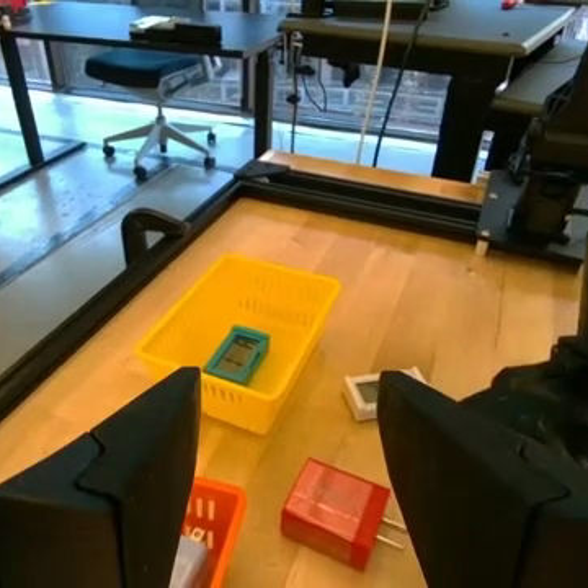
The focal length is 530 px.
Q: Planning a pinch grasp on the red block: how wide is it (millimetres)? Answer in JSON.
A: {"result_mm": 54}
Q: Estimate the camera's range to the red block. In millimetres, please. Answer in JSON.
A: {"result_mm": 317}
